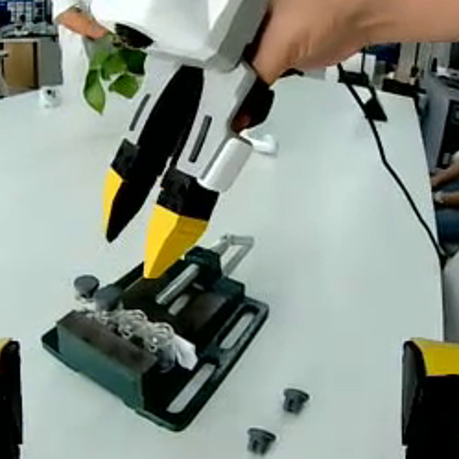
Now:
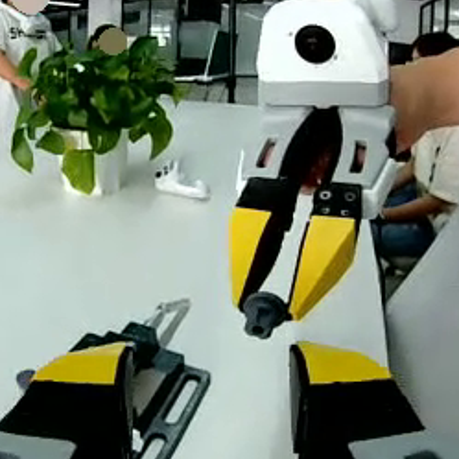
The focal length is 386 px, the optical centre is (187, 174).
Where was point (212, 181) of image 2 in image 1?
[282, 138]
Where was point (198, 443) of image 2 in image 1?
[248, 377]
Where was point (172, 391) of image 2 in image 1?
[229, 318]
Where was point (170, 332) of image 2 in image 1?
[234, 263]
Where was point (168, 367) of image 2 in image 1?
[229, 293]
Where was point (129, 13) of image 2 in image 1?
out of view
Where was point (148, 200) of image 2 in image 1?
hidden
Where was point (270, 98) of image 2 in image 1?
moved
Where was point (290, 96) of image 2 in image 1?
moved
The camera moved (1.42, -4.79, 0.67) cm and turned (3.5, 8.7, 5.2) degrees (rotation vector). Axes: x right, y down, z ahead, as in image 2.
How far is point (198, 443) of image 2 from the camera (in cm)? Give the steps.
Same point in image 1: (248, 377)
Lens distortion: too large to triangulate
Estimated depth ≈ 26.3 cm
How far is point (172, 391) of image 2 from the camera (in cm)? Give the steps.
Same point in image 1: (229, 318)
Lens distortion: too large to triangulate
Estimated depth ≈ 29.5 cm
